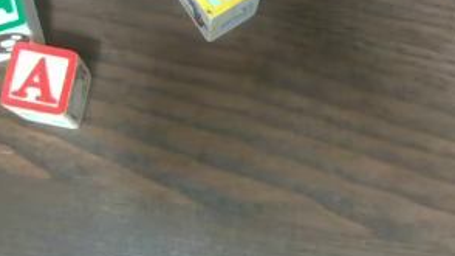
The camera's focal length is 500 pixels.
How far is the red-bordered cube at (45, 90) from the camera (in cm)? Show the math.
Real size ≈ 3.4 cm
Opposite edges: (39, 121), (54, 46)
Size in the image = √((54 - 39)² + (121 - 46)²) = 76 px
Depth = focal length · real size / size in the image = 500 · 3.4 / 76 = 22.4 cm
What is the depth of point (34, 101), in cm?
22.2
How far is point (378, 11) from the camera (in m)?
0.257
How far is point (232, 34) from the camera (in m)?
0.256
